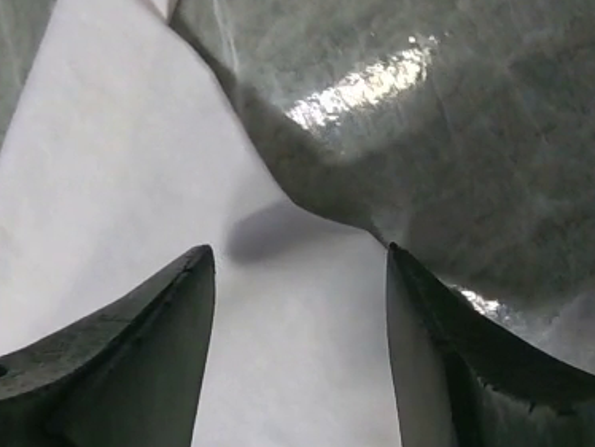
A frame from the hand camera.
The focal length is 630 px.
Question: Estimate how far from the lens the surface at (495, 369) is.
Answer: Around 7.9 centimeters.

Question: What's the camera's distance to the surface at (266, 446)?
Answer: Around 20.0 centimeters.

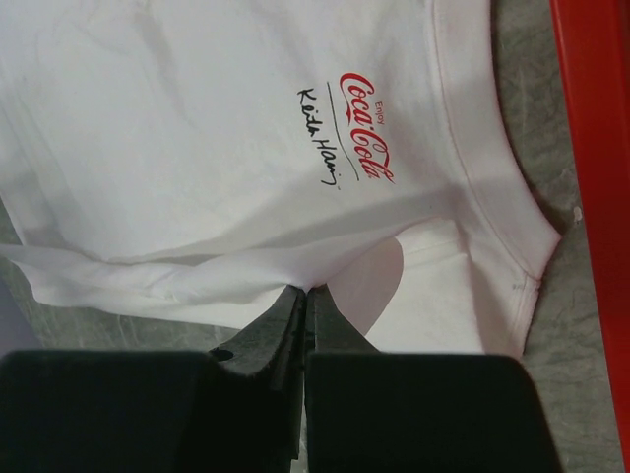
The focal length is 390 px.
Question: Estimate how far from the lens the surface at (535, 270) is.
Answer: Around 20.3 centimeters.

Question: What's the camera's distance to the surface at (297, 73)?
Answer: Around 23.1 centimeters.

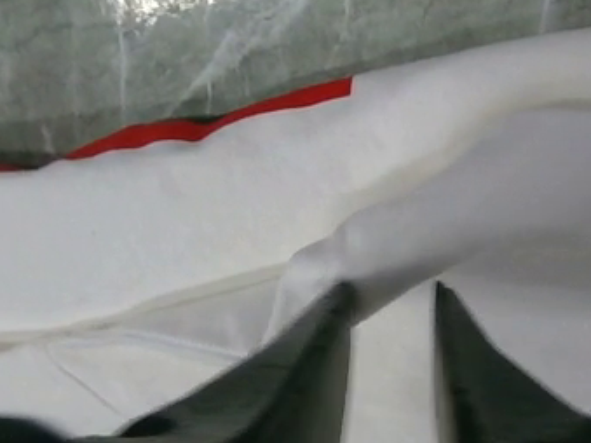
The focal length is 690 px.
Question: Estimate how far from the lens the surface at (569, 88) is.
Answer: Around 13.3 centimeters.

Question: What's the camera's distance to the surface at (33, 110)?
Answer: Around 20.9 centimeters.

